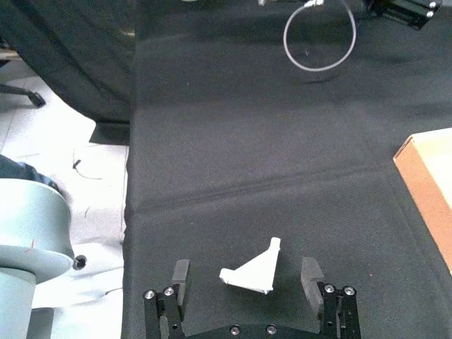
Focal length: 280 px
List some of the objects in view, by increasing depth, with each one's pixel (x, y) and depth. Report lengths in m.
- white plastic piece: [257, 275]; 0.207 m
- cardboard box: [424, 162]; 0.237 m
- light blue stool: [35, 247]; 0.257 m

